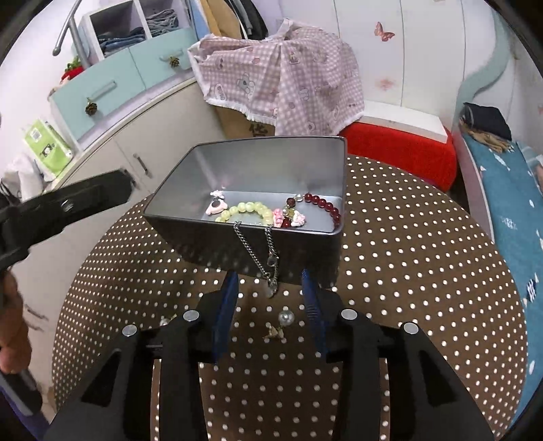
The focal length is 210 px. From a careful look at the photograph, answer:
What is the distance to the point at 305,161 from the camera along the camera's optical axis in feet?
0.57

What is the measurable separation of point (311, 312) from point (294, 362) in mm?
58

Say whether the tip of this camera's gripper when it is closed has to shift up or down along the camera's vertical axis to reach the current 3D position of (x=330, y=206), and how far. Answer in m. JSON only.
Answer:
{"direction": "up", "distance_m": 0.054}

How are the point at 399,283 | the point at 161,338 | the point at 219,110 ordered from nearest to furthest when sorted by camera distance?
the point at 161,338
the point at 399,283
the point at 219,110

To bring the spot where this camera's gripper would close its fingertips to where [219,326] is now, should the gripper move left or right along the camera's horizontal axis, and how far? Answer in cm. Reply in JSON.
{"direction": "left", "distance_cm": 1.9}

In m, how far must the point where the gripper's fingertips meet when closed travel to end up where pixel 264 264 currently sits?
0.01

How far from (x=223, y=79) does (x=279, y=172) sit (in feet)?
2.55

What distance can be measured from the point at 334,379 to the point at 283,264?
86 millimetres

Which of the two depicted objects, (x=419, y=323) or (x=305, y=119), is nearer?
(x=419, y=323)

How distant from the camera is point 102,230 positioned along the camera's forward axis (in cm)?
61.2

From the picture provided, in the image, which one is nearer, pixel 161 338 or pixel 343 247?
pixel 161 338

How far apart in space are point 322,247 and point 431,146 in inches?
45.37

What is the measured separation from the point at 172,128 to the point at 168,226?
0.81 m

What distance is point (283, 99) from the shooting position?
2.004 ft

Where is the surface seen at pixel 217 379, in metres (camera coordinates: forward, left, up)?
(0.118, 0.036, -0.110)

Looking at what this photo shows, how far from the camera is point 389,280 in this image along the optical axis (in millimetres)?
137

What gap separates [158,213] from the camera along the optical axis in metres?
0.16

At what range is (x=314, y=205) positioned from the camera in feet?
0.64

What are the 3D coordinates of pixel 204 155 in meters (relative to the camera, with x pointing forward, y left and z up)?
(0.197, 0.063, 0.071)

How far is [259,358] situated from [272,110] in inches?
29.19

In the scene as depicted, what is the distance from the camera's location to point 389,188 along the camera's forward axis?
7.50 inches

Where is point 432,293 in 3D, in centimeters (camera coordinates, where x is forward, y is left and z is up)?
(11.8, -12.7, -5.2)

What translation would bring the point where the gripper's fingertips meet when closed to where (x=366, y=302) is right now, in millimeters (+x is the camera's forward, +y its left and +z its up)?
(3, -70, -18)

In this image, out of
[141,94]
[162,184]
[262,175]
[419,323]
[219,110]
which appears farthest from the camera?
[219,110]

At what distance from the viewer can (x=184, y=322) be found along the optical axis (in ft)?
0.23

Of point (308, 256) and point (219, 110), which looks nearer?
point (308, 256)

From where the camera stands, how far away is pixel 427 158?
0.85m
